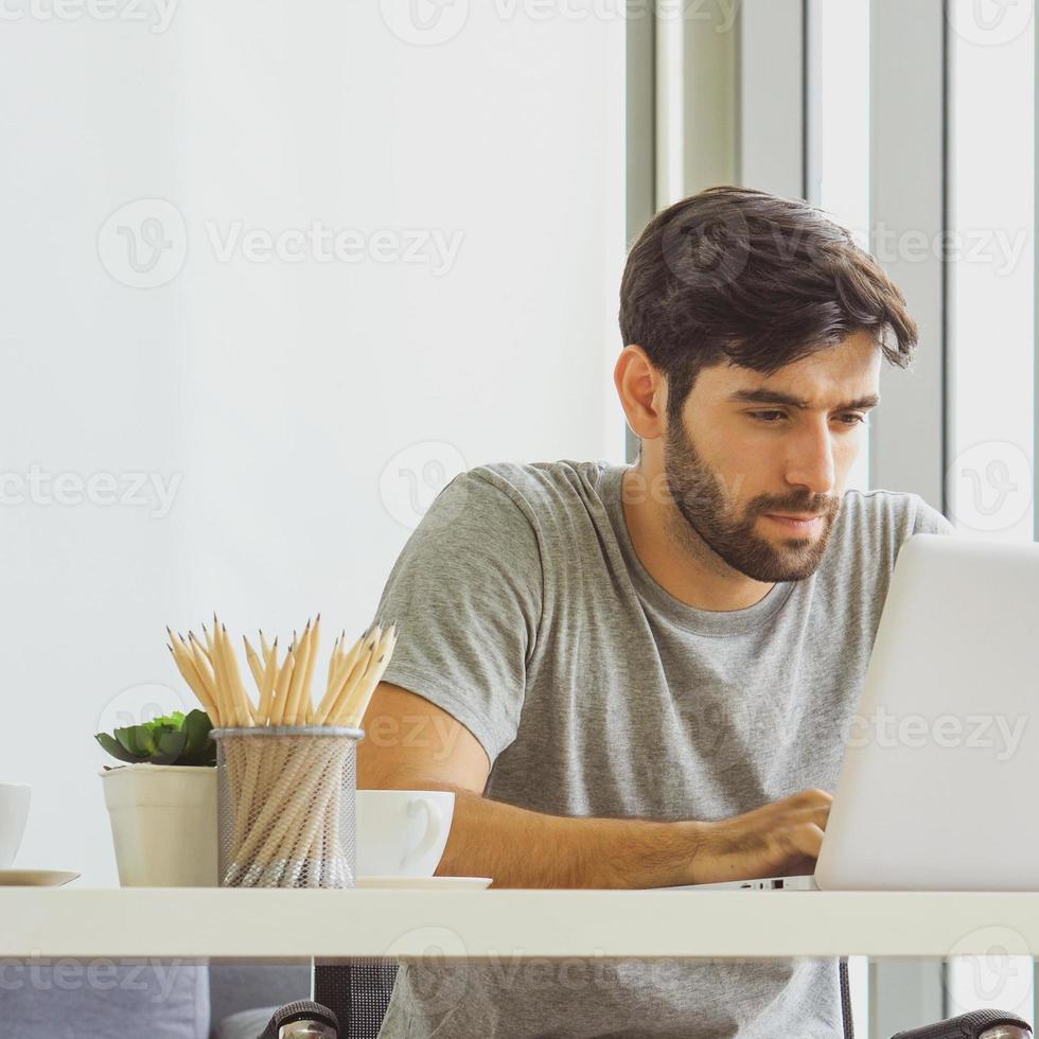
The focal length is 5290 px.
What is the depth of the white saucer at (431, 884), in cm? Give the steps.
Edge pixels: (355, 883), (491, 883)
Physical span: about 8.6 cm
Span in the image = 491 - 355 = 136 px
Distance from the camera = focal length * physical span / span in the image = 5290 * 8.6 / 136 = 334.5 cm
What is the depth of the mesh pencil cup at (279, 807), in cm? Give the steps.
Edge pixels: (287, 726), (287, 888)
Physical span: about 10.0 cm
Span in the image = 888 - 726 = 162 px
Distance from the camera = focal length * physical span / span in the image = 5290 * 10.0 / 162 = 326.5 cm
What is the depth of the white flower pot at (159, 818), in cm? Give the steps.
Edge pixels: (159, 765), (159, 887)
Physical span: about 7.6 cm
Span in the image = 887 - 765 = 122 px
Distance from the camera = focal length * physical span / span in the image = 5290 * 7.6 / 122 = 329.5 cm
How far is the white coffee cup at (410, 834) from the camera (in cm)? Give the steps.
Edge pixels: (355, 834), (449, 834)
Physical span: about 6.0 cm
Span in the image = 449 - 355 = 94 px
Distance from the camera = focal length * physical span / span in the image = 5290 * 6.0 / 94 = 337.7 cm
